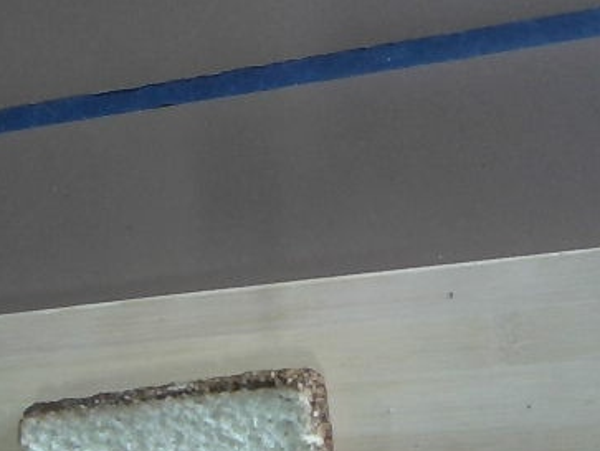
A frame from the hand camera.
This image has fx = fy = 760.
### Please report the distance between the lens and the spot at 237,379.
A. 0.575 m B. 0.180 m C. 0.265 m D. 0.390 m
C

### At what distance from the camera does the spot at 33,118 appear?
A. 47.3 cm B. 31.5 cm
B

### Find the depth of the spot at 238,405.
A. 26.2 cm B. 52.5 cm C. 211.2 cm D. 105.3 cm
A

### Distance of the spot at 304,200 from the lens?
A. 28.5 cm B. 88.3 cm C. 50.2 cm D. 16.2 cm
A

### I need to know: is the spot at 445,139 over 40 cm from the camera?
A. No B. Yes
A

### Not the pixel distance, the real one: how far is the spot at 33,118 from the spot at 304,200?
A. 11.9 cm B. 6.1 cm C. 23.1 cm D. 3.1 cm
A

